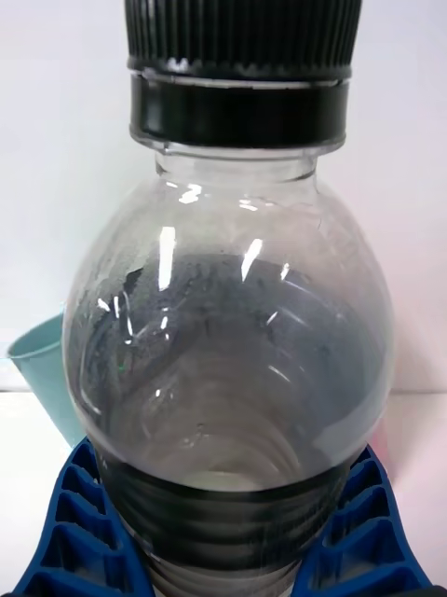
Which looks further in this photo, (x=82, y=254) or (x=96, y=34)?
(x=82, y=254)

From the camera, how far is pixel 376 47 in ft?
1.109

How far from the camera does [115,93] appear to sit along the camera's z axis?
1.509 feet

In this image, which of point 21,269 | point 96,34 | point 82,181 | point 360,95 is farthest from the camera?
point 21,269

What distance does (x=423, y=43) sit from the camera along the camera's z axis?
0.327 m

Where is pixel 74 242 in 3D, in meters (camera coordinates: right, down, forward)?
(-0.236, -0.096, 0.595)

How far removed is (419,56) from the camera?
0.332m

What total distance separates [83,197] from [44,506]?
46.6 cm

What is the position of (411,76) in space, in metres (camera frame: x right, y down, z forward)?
(0.180, -0.211, 0.340)

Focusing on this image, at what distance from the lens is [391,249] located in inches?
16.27

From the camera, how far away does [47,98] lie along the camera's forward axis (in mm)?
496

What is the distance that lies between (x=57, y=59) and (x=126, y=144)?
13.3 cm

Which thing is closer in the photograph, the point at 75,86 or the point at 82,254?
the point at 75,86

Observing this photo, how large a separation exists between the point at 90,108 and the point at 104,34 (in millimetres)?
89

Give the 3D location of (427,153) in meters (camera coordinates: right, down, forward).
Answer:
(0.207, -0.147, 0.360)

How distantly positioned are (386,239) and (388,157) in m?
0.088

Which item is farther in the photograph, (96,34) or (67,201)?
(67,201)

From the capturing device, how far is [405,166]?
372 millimetres

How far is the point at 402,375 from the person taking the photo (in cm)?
48.1

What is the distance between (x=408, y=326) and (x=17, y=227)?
2.073 feet

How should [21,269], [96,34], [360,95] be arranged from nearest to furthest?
[360,95] < [96,34] < [21,269]

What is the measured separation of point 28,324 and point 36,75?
470mm

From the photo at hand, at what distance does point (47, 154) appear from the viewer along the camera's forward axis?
0.537 metres
